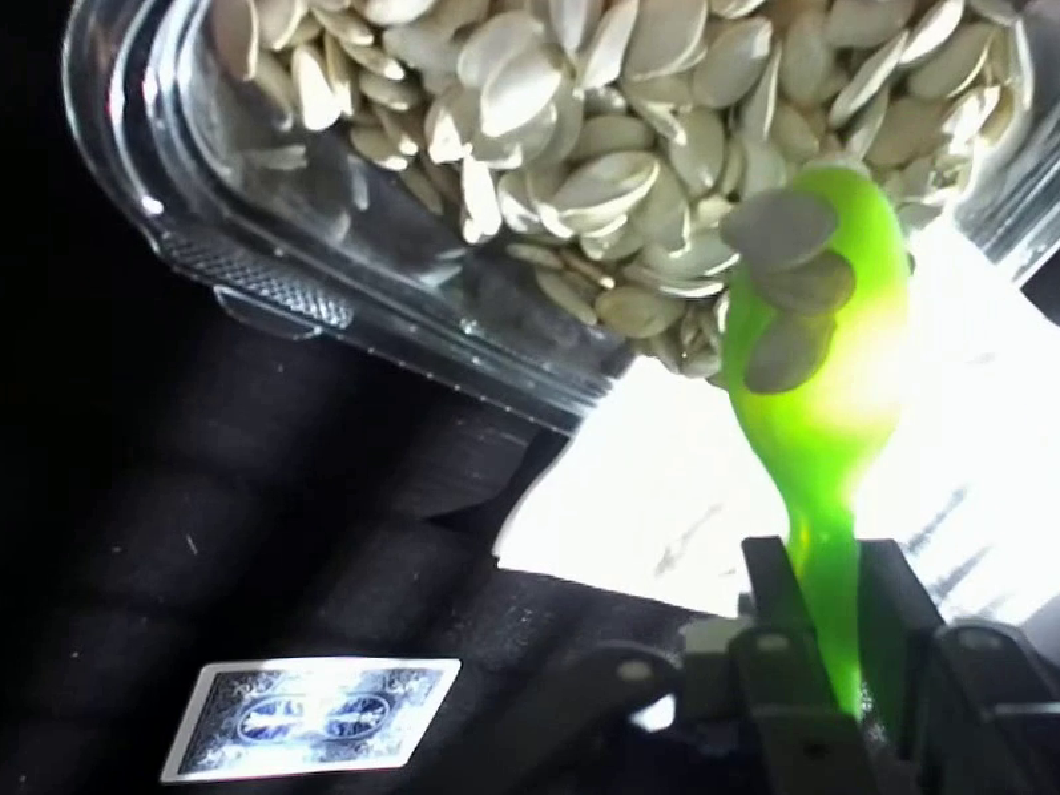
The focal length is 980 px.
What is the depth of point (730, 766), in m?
0.12
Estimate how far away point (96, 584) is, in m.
0.28
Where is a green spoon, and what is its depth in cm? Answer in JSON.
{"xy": [817, 446], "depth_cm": 14.4}
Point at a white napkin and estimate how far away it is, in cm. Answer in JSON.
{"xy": [625, 505], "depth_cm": 32.4}
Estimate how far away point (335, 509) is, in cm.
29.3
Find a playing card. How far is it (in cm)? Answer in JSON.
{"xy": [313, 719], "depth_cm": 35.8}
